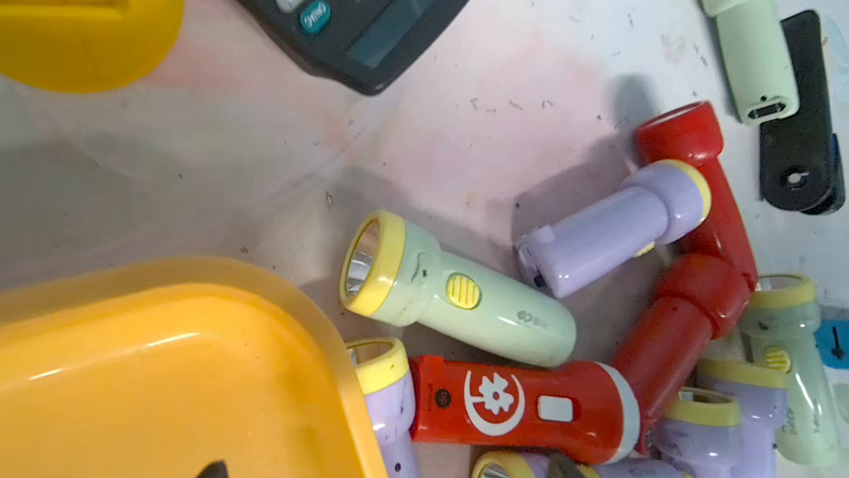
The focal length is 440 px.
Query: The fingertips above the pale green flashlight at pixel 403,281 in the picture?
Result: No.
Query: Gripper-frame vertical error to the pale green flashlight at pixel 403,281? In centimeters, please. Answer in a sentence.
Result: The up/down move of the end effector in its own frame that lines it up with the pale green flashlight at pixel 403,281 is 2.0 cm down.
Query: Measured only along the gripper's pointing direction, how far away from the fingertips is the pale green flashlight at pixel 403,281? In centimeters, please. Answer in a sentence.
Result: Depth-wise, along the approach, the pale green flashlight at pixel 403,281 lies in front of the fingers by 9.3 cm.
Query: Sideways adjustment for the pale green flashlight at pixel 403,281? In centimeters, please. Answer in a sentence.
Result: The TCP must translate sideways to align with the pale green flashlight at pixel 403,281, by 0.7 cm to the right.
